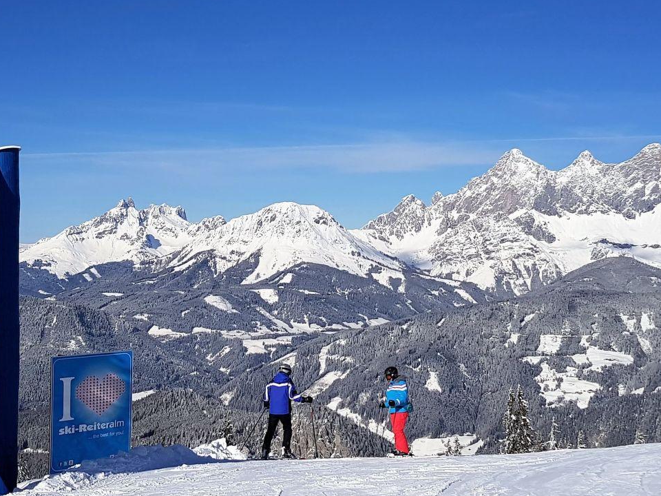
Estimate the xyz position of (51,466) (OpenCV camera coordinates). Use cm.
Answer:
(-426, 332, 1165)

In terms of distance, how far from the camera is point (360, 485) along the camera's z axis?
988 centimetres

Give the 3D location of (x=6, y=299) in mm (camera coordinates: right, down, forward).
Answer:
(-4755, 752, 11073)

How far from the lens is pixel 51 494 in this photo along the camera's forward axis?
9543mm

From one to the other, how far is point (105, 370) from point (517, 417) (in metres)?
31.5

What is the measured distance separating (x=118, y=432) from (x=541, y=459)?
668 cm

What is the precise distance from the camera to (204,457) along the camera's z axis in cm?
1381

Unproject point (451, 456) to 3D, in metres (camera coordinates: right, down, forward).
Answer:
(1.98, 3.46, 13.13)

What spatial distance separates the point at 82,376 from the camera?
12.2 metres

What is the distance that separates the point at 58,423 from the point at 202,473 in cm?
255

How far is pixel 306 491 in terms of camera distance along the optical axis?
952cm

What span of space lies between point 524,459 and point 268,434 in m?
4.60

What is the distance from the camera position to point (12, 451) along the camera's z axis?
10.9 meters

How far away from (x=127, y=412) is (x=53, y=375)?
138cm

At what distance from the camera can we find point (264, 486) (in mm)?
9869

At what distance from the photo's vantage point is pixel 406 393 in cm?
1415

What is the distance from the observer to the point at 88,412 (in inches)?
479
